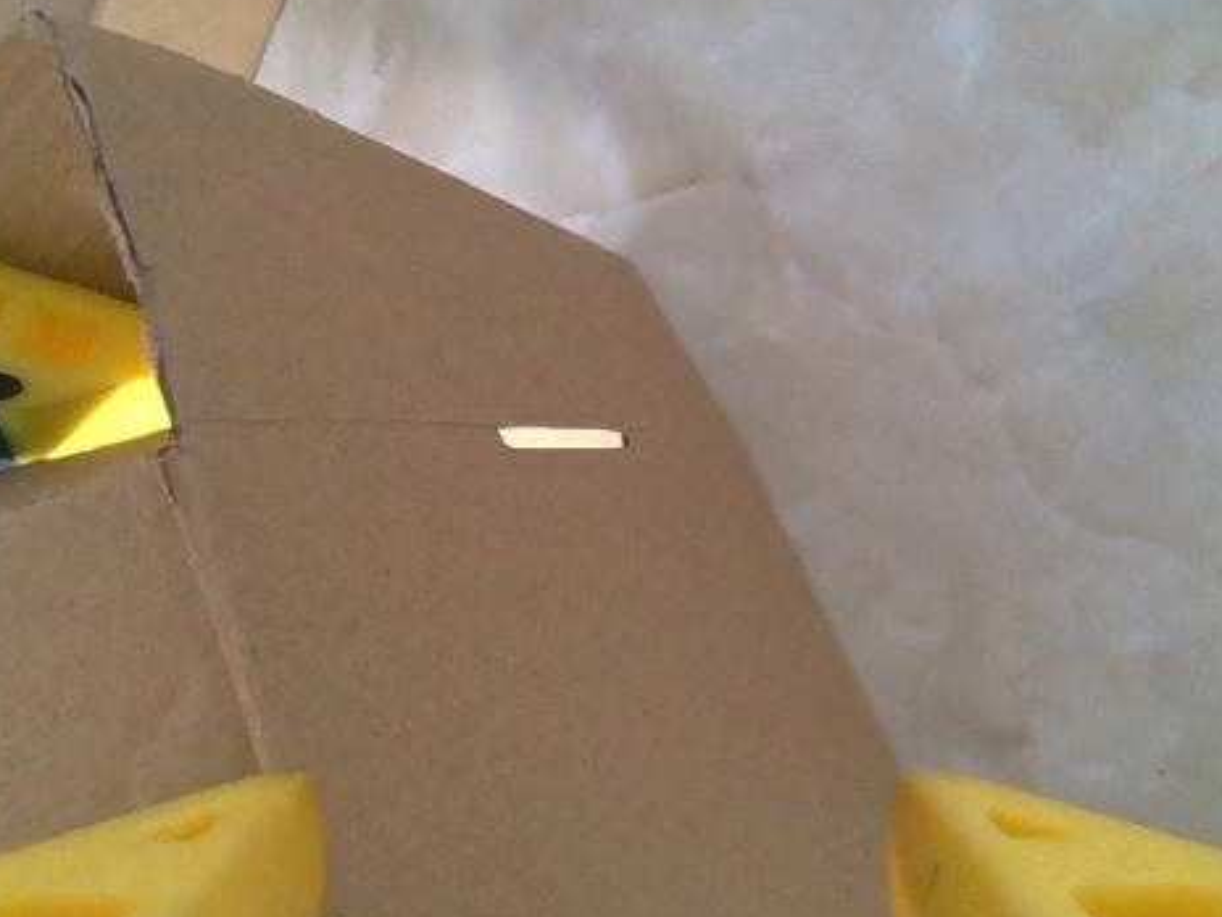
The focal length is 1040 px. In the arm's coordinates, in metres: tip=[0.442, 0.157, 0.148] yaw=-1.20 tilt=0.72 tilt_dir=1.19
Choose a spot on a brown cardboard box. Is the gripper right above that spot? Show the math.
Brown cardboard box: at (557, 673)
Where the gripper would land: (969, 618)
Gap right in the picture ≈ -0.024 m
Gap up in the picture ≈ 0.006 m (measured parallel to the ground, though from here the point appears below the landing spot)
Picture right, in the arm's axes = (cos(yaw), sin(yaw)) = (cos(-1.20), sin(-1.20)) = (0.362, -0.932)
Picture up, in the arm's axes = (-sin(yaw), cos(yaw)) = (0.932, 0.362)
Move = gap right · picture right + gap up · picture up = -0.024 · (0.362, -0.932) + 0.006 · (0.932, 0.362) = (-0.003, 0.025) m
Goal = tip + move = (0.442, 0.157) + (-0.003, 0.025) = (0.439, 0.182) m
Distance to move = √((-0.003)² + 0.025²) = 0.025 m
Lined up (within 0.02 m)? 0.025 ≥ 0.02, so no
